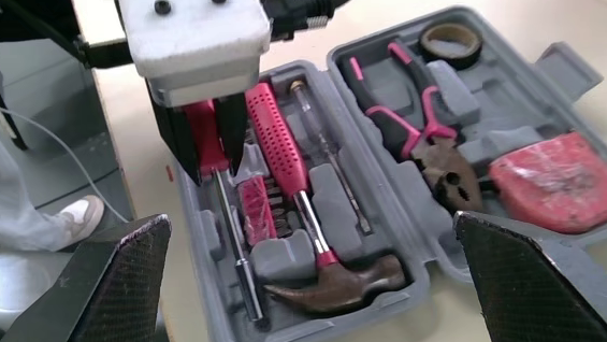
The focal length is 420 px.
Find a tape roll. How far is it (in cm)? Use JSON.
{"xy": [446, 42], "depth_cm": 30.8}
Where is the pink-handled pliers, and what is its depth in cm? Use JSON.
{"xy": [416, 134], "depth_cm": 25.7}
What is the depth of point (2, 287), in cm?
34.8
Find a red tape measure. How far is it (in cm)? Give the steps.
Pixel: (555, 169)
Edge pixels: (539, 142), (578, 232)
Size in pixels = √((578 − 539)² + (232 − 142)²) = 98 px
True size ≈ 5.2 cm
Distance from the camera = focal length × true size / size in pixels = 420 × 5.2 / 98 = 22.3 cm
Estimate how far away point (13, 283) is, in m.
0.354
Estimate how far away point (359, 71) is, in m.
0.300
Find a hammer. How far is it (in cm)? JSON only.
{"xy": [334, 281], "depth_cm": 22.3}
